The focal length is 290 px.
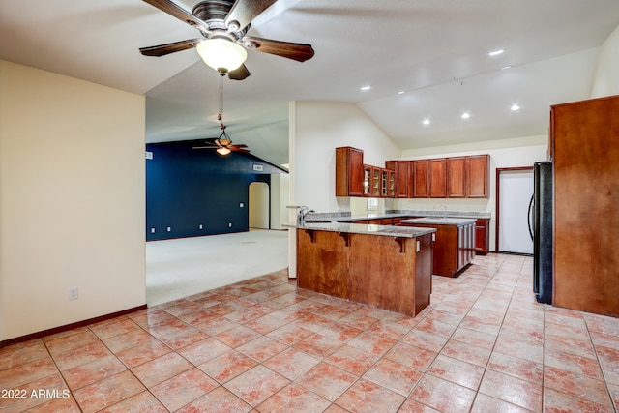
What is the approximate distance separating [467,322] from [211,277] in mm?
3690

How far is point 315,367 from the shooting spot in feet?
7.20

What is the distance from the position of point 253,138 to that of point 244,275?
5.98m

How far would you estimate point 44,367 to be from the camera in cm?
223

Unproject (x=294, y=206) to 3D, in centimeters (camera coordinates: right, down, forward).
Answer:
(-24, 0, 476)

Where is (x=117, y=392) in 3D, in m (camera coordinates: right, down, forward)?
(-1.26, 1.22, 1.92)

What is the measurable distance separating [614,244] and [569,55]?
2.75 metres

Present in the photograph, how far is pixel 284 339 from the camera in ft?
8.61

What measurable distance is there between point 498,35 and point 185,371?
4.28 metres

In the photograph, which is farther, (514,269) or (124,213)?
(514,269)

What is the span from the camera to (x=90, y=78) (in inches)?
114

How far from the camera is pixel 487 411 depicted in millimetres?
1729

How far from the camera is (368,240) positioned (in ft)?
11.4

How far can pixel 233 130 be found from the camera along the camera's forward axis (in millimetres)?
7793

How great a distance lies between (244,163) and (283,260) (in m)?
6.40

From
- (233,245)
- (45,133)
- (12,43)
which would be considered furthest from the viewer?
(233,245)

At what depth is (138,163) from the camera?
11.0 feet

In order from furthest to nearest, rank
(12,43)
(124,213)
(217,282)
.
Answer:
(217,282)
(124,213)
(12,43)

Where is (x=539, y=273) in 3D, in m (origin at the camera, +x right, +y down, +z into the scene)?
(2.80, 0.81, 3.57)

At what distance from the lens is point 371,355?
2357 millimetres

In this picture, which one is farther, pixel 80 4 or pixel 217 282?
pixel 217 282

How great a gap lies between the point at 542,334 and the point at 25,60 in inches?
205
